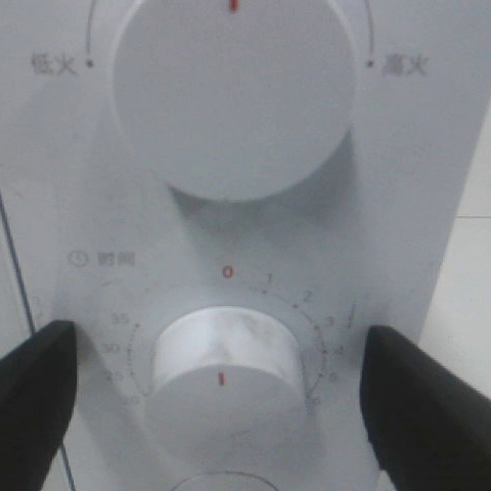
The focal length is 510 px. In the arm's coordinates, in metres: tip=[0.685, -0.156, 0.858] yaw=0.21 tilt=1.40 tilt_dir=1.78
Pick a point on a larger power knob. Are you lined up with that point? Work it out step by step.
Larger power knob: pixel (234, 92)
Spot straight below the gripper: (225, 360)
Gap right in the image ≈ 0.000 m
Gap up in the image ≈ -0.013 m (as if seen from straight overhead; perspective puts the point's pixel above the landing spot)
Image right, in the arm's axes = (cos(yaw), sin(yaw)) = (cos(0.21), sin(0.21)) = (0.978, 0.208)
Image up, in the arm's axes = (-sin(yaw), cos(yaw)) = (-0.208, 0.978)
Move = gap right × image right + gap up × image up = 0.000 × (0.978, 0.208) + (-0.013) × (-0.208, 0.978) = (0.003, -0.013) m
New position = tip + move = (0.685, -0.156) + (0.003, -0.013) = (0.688, -0.169) m
Distance to move = √(0.003² + (-0.013)²) = 0.013 m
Lined up (within 0.02 m)? 0.013 < 0.02, so yes
